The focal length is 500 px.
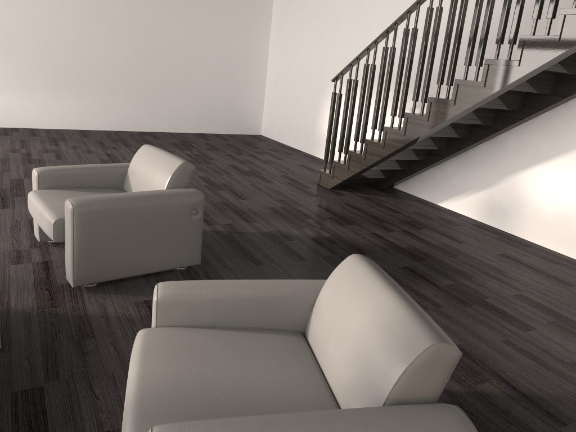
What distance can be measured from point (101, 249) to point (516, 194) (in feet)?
12.7

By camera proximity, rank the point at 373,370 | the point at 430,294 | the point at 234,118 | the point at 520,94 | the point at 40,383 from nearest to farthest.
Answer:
the point at 373,370 < the point at 40,383 < the point at 430,294 < the point at 520,94 < the point at 234,118

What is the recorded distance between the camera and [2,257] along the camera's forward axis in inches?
126

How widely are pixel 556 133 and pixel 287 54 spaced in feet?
17.4

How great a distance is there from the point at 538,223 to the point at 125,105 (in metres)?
6.61

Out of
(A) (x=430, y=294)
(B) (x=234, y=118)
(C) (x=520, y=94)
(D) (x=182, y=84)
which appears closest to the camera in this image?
(A) (x=430, y=294)

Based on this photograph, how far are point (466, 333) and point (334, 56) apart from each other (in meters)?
5.49

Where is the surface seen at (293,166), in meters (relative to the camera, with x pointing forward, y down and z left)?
(7.08, -0.43, -0.08)

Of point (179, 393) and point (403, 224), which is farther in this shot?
point (403, 224)

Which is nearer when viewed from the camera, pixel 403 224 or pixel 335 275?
pixel 335 275

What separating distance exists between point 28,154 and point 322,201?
3.68 meters

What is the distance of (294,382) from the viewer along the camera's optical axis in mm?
1608

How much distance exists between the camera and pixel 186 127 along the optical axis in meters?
9.08

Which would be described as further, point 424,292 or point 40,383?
point 424,292

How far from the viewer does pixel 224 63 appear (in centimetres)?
909

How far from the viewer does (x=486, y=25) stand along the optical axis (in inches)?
155

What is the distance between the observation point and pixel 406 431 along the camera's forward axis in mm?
1235

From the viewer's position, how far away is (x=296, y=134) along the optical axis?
28.3 ft

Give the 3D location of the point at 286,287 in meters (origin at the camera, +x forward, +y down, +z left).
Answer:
(1.95, 0.36, 0.01)

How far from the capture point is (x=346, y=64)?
726cm

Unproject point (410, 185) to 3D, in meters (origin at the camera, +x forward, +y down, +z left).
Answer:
(6.17, -0.13, -1.52)

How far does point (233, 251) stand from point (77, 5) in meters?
5.97

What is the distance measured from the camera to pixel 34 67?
25.2ft
